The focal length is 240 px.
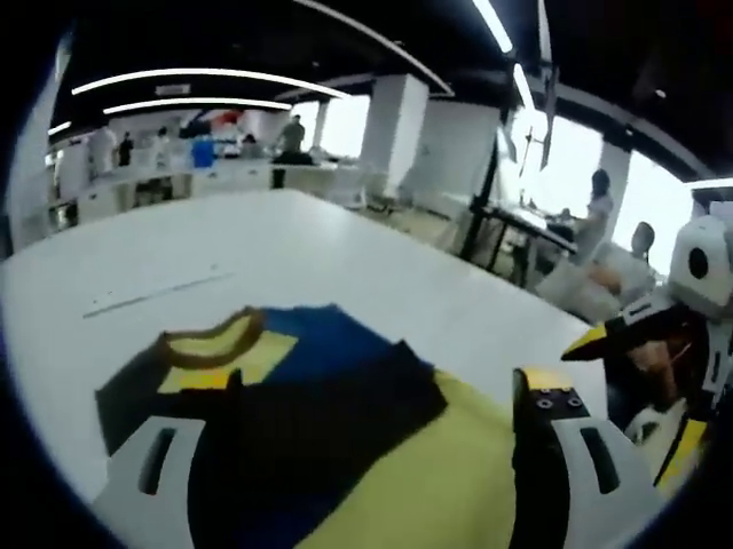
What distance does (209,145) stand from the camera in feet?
5.25

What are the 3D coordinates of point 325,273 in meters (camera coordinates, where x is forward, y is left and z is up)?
(0.393, 0.081, -0.006)

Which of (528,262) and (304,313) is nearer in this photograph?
(304,313)

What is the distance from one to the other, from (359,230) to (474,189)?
13.399 feet

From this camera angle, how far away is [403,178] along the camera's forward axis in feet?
12.90

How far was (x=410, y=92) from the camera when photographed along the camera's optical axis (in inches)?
137.07

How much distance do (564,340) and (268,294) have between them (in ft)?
1.60

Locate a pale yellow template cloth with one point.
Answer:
(458, 480)

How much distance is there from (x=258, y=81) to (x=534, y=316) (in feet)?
21.47

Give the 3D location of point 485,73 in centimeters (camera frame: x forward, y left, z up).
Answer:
(262.2, -173.7, 312.4)

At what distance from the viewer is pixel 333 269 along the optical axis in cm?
41.4

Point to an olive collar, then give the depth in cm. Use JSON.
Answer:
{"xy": [212, 340], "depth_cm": 20.8}

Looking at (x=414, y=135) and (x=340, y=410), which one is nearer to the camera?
(x=340, y=410)

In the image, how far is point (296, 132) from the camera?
3.93 m

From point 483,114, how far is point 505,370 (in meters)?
4.94

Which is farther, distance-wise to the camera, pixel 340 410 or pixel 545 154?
pixel 545 154

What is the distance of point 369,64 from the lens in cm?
329.3

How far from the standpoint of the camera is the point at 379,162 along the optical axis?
4058mm

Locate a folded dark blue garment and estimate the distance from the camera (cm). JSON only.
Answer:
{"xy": [310, 400], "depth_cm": 18.2}

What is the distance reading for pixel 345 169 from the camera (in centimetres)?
235.6
